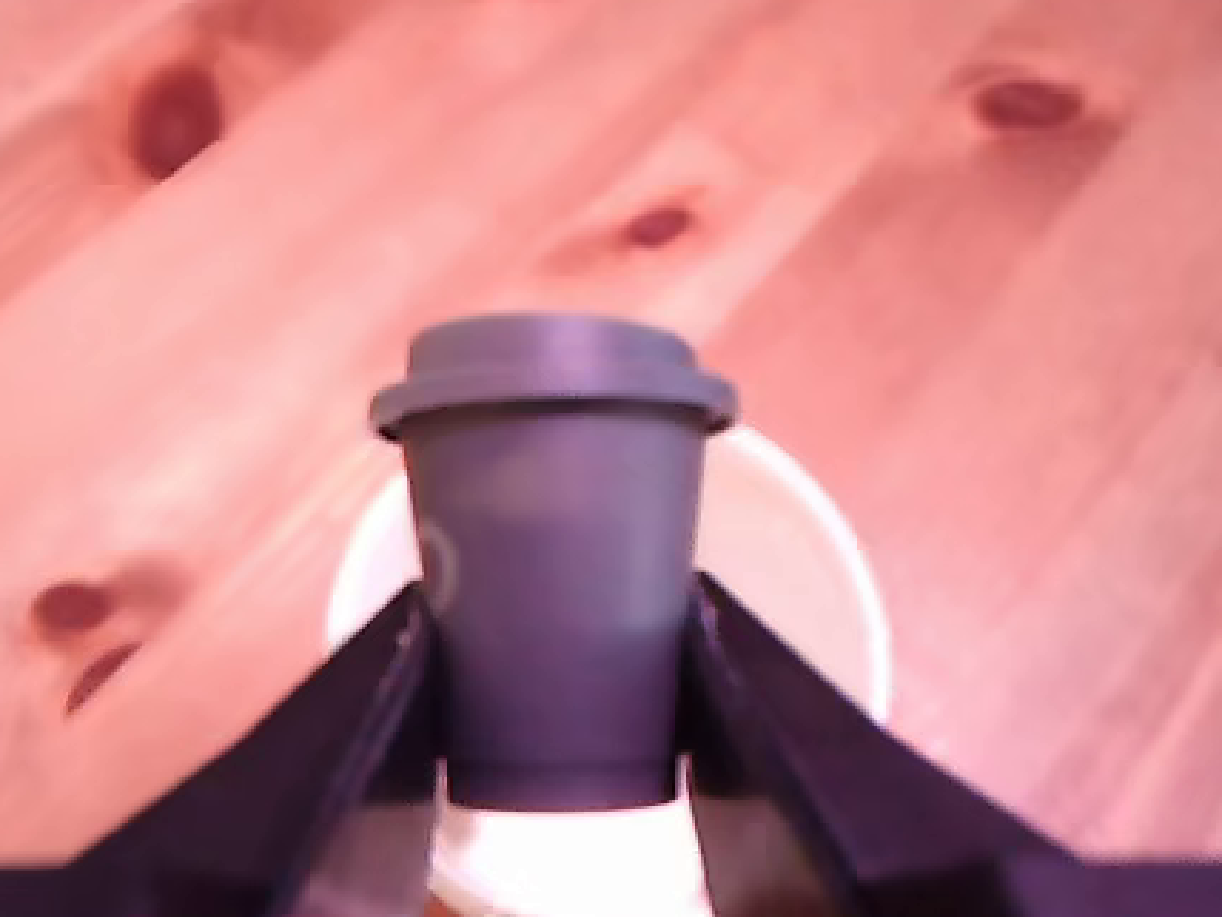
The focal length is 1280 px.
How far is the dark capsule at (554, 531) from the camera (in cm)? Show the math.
Actual size ≈ 4.3 cm
Edges: (554, 314), (554, 813)
Size in pixels = 813 − 314 = 499 px
Distance = focal length × actual size / size in pixels = 1280 × 4.3 / 499 = 11.0 cm
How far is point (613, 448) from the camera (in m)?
0.112
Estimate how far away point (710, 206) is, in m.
0.335
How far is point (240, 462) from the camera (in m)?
0.297
